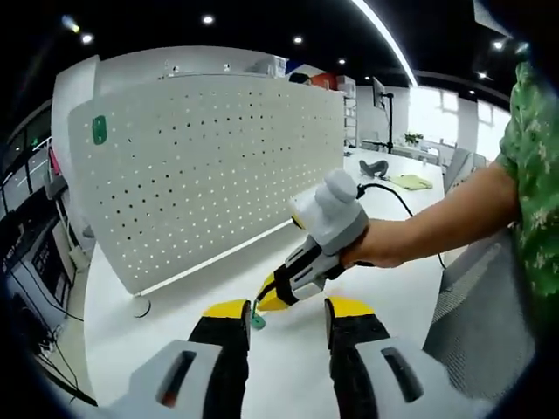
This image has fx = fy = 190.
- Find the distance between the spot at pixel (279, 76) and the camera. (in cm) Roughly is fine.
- around 233 cm
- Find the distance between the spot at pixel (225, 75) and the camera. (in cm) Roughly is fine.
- around 26 cm
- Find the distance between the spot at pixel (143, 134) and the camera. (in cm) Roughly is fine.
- around 20 cm
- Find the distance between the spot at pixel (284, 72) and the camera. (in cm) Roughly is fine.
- around 240 cm
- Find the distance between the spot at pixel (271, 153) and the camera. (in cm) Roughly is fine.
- around 39 cm
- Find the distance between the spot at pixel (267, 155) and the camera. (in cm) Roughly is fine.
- around 39 cm
